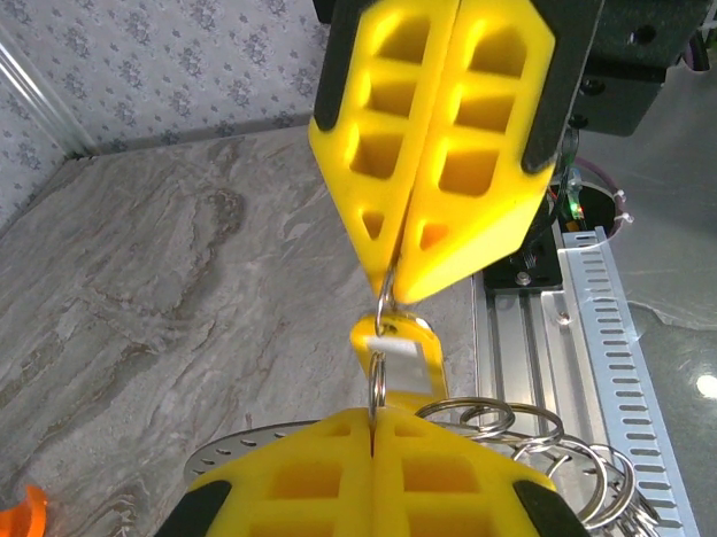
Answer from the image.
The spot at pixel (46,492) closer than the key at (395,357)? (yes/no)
No.

